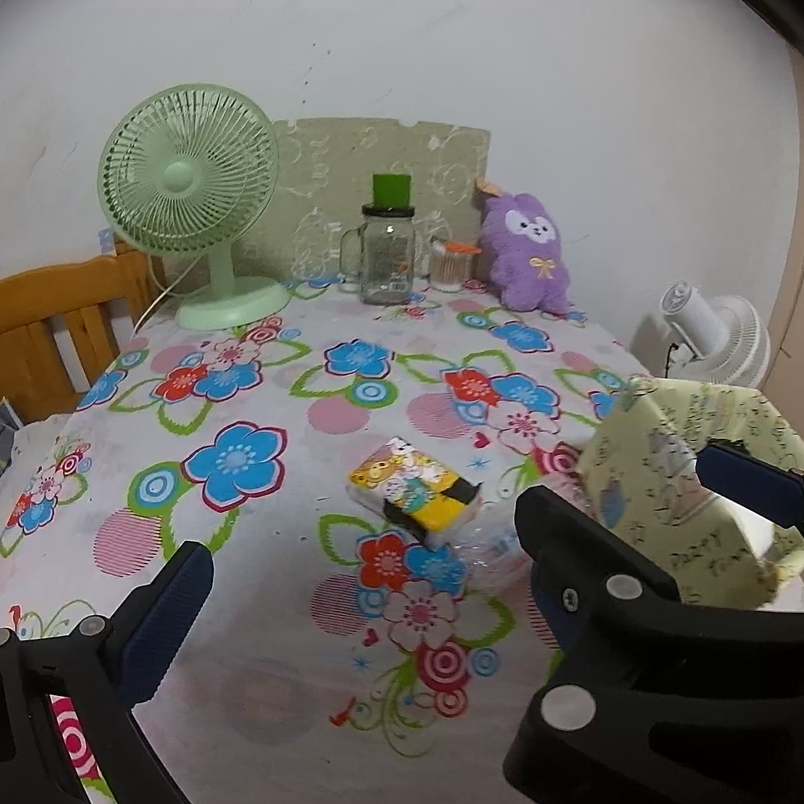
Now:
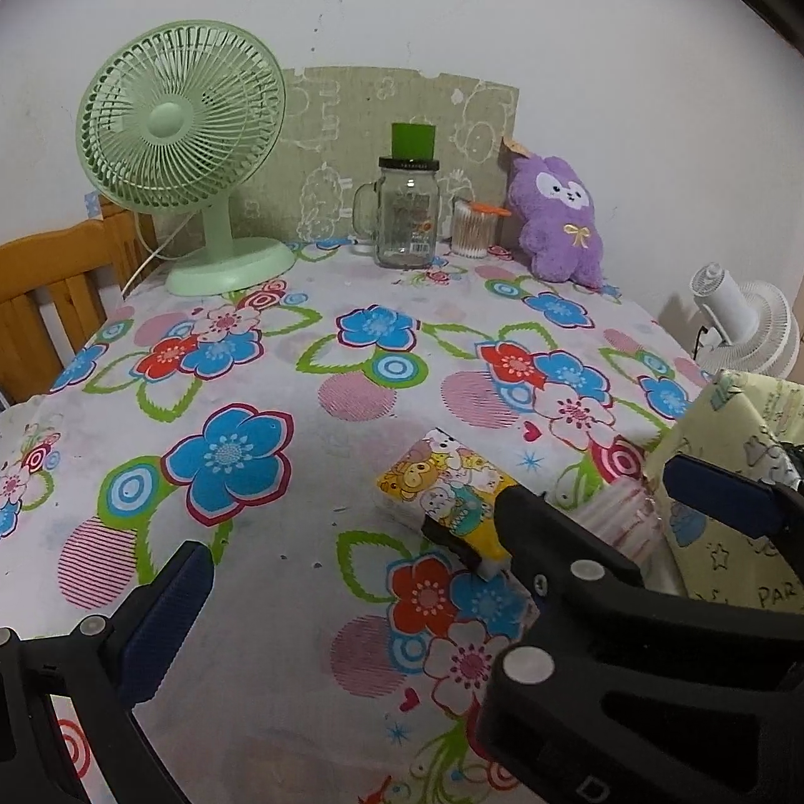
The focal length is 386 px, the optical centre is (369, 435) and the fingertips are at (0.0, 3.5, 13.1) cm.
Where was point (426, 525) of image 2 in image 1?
[386, 507]
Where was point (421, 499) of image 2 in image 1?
[381, 487]
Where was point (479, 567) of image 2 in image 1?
[426, 539]
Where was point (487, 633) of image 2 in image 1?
[433, 589]
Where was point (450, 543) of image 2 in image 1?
[405, 522]
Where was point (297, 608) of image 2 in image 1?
[287, 569]
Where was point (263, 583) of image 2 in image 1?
[262, 552]
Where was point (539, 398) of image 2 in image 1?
[491, 414]
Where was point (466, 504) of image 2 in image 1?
[415, 490]
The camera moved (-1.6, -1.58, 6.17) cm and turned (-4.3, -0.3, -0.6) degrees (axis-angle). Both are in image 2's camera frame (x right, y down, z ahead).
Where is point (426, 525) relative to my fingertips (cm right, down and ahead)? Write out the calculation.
Same point in image 1: (386, 507)
Lens distortion: small
Corrected for the turn = (386, 507) rotated by (4.3, 0.3, 0.6) degrees = (387, 478)
Shift in y = 478 - 525 = -47 px
Pixels from centre = 478 - 435 = 43 px
Depth = (focal length × move down - pixels from centre × move ahead) / shift = (386 × (-1.58) - 43 × 6.17) / (-47) = (-609.88 - 265.31) / (-47) = -875.19 / (-47) = 18.6 cm
Right of the camera = (x - centre x) × depth / focal length = (426 - 369) × 18.6 / 386 = 2.7 cm
Down from the camera = (y - centre y) × depth / focal length = (525 - 435) × 18.6 / 386 = 4.3 cm
Offset = (right, down, depth) - fingertips = (2.7, 4.3, 18.6) - (0.0, 3.5, 13.1) = (2.7, 0.8, 5.5) cm
Would closing now pinch that exact spot? no
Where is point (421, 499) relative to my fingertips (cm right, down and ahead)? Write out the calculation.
Same point in image 1: (381, 487)
Lens distortion: small
Corrected for the turn = (381, 487) rotated by (4.3, 0.3, 0.6) degrees = (383, 458)
Shift in y = 458 - 499 = -41 px
Pixels from centre = 458 - 435 = 23 px
Depth = (focal length × move down - pixels from centre × move ahead) / shift = (386 × (-1.58) - 23 × 6.17) / (-41) = (-609.88 - 141.91) / (-41) = -751.79 / (-41) = 18.3 cm
Right of the camera = (x - centre x) × depth / focal length = (421 - 369) × 18.3 / 386 = 2.5 cm
Down from the camera = (y - centre y) × depth / focal length = (499 - 435) × 18.3 / 386 = 3.0 cm
Offset = (right, down, depth) - fingertips = (2.5, 3.0, 18.3) - (0.0, 3.5, 13.1) = (2.5, -0.5, 5.2) cm
Would closing now pinch that exact spot? no
